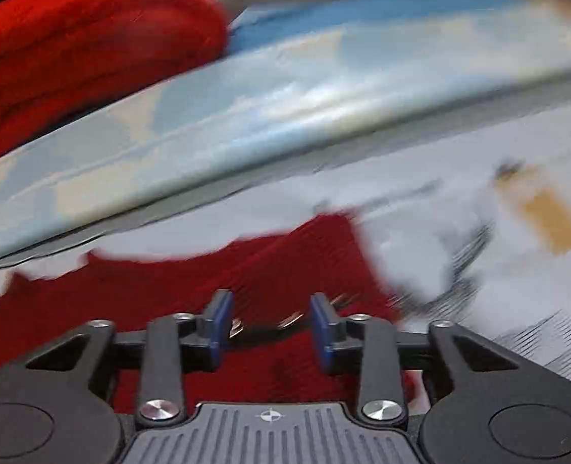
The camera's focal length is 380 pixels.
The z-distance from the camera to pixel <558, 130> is 0.37 metres.
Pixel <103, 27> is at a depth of 0.44 metres.
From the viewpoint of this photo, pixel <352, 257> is 0.27 metres away.
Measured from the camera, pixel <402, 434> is 0.05 metres away.
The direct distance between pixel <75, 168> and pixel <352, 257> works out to 0.39 metres.
